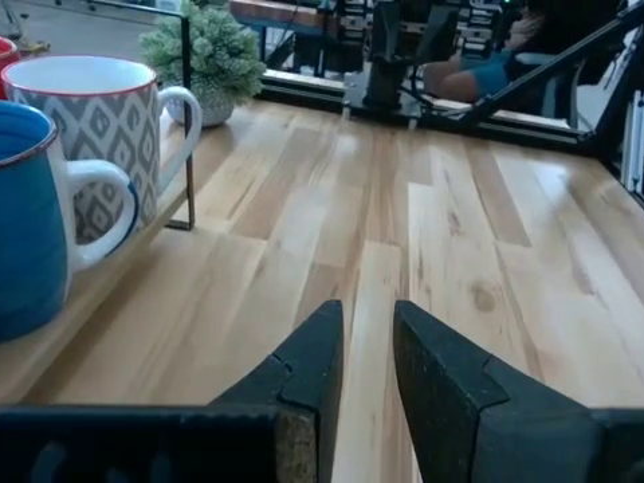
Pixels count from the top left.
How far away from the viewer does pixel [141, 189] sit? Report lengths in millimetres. 292 mm
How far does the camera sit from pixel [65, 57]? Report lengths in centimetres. 28.1 cm
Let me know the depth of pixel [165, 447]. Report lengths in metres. 0.035 m
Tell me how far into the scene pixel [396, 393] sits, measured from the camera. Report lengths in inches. 11.2 in
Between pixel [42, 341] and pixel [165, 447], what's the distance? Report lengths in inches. 9.5 in
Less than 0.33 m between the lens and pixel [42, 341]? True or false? true
